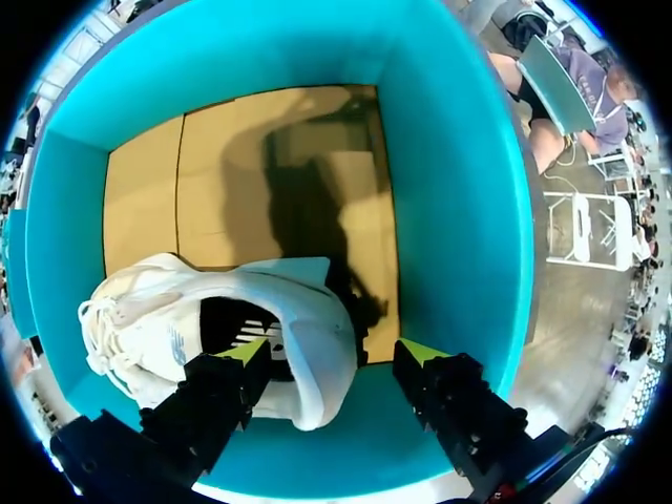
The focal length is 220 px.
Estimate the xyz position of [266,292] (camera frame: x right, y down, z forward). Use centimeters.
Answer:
(-3.1, 1.6, 9.8)

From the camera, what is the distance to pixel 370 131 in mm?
183

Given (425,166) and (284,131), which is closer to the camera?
(425,166)

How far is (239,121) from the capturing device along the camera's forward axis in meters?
0.17

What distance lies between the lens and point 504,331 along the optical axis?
0.07 m

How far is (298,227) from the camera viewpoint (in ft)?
0.60

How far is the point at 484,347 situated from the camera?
8.1 cm

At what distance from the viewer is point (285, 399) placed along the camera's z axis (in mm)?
105

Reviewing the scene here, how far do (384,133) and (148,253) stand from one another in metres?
0.27

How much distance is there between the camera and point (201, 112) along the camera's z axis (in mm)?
169

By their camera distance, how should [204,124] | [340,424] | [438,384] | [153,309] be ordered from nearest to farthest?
[438,384], [153,309], [340,424], [204,124]

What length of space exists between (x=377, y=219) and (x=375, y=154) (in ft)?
0.20

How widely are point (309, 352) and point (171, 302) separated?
7.4cm

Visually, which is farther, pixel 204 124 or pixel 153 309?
pixel 204 124

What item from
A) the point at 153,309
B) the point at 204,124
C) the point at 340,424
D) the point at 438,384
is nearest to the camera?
the point at 438,384

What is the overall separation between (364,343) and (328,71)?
25.9 cm

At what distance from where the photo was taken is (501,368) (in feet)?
0.22

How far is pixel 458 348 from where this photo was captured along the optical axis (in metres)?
0.10

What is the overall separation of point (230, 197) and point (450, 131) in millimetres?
177

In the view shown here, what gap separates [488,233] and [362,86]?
7.79 inches

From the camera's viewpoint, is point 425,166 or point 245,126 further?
point 245,126

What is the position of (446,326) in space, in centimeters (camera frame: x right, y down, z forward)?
(6.8, 4.2, 11.8)

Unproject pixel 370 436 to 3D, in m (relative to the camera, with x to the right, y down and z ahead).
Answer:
(0.022, 0.109, 0.101)
